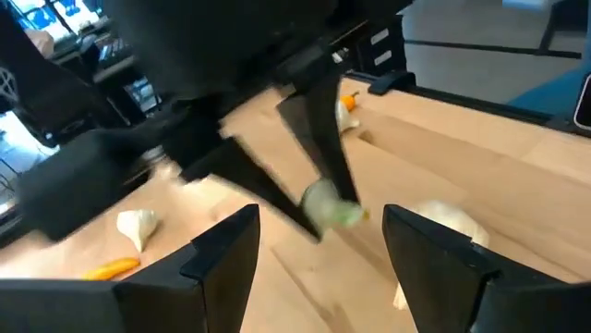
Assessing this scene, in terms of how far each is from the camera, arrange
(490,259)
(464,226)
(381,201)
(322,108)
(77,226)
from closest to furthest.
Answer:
(490,259) < (77,226) < (322,108) < (464,226) < (381,201)

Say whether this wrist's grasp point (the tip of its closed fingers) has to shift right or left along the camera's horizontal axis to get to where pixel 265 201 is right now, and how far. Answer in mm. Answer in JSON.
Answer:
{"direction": "left", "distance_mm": 25}

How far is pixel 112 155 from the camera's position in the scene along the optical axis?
0.11 m

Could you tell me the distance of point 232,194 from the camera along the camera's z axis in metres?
0.32

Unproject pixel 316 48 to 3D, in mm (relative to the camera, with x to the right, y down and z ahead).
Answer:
(8, -52, 129)

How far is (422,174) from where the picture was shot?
0.25 m

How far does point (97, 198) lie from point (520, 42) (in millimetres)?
2483

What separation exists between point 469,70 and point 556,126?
1.93 m

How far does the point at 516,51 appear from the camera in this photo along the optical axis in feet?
6.06

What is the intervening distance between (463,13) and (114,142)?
318.2cm

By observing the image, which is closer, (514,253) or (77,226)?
(77,226)

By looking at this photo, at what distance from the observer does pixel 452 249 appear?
0.230ft

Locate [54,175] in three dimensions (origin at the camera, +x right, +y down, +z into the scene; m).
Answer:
(-0.085, 0.002, 0.103)

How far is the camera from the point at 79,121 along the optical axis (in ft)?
1.34

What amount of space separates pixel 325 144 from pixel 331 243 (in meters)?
0.11

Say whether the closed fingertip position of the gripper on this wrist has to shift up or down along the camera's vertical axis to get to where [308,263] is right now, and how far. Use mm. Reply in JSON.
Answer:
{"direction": "down", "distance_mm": 50}

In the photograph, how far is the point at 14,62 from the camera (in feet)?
1.09

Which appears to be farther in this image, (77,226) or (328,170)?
(328,170)

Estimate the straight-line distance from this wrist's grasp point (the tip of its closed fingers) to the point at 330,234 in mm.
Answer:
130

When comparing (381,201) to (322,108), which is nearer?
(322,108)

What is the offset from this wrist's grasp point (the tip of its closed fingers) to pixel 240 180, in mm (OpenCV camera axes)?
(-35, -14, 23)

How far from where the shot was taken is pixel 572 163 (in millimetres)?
208

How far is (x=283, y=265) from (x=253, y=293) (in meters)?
0.03

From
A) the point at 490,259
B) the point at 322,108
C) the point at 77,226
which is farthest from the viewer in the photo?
the point at 322,108

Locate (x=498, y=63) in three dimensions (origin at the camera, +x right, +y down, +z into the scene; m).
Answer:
(1.224, -0.647, 1.808)

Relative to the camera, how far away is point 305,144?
0.526 ft

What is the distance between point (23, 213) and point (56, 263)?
30.8 cm
